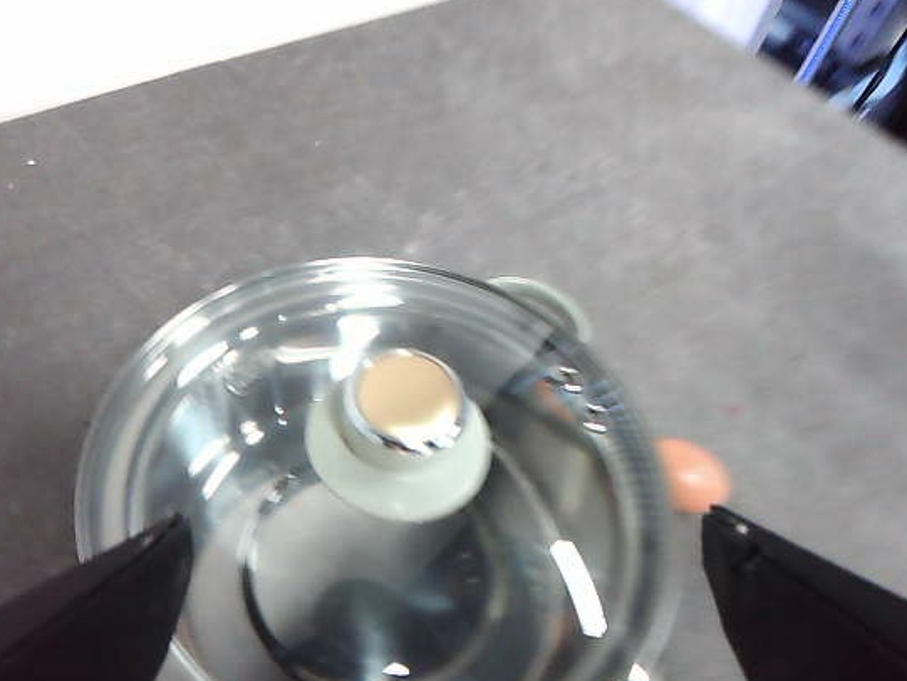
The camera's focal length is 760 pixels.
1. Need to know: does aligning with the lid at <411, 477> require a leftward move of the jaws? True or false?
True
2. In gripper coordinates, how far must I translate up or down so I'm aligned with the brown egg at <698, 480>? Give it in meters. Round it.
You'd move 0.15 meters down.
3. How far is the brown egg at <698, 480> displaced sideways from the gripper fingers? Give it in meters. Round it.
From here, 0.15 meters to the right.
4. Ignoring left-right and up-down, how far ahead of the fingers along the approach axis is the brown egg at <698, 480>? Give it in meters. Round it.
The brown egg at <698, 480>: 0.30 meters.
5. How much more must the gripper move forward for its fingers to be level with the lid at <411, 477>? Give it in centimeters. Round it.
Around 13 centimeters forward.
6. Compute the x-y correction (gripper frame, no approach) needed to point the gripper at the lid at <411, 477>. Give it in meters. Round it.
Shift 0.01 meters to the left and 0.06 meters down.
